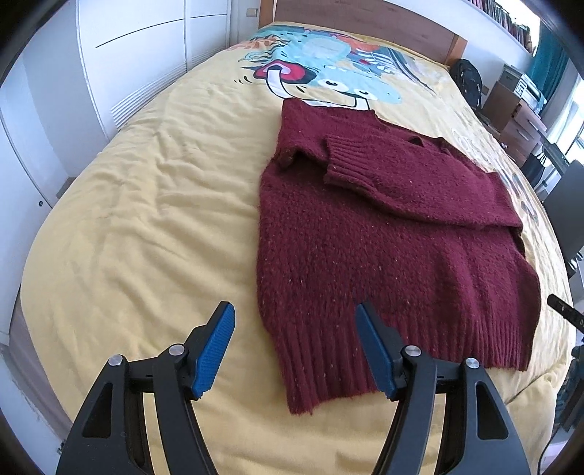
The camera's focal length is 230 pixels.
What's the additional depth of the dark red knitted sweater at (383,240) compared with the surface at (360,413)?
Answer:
2.9 inches
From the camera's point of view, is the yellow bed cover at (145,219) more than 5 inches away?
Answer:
yes
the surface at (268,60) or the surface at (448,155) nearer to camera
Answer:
the surface at (448,155)
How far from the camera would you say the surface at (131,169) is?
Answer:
10.6 inches
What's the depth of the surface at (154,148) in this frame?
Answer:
11.5 inches
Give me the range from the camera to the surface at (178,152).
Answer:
11.4 inches
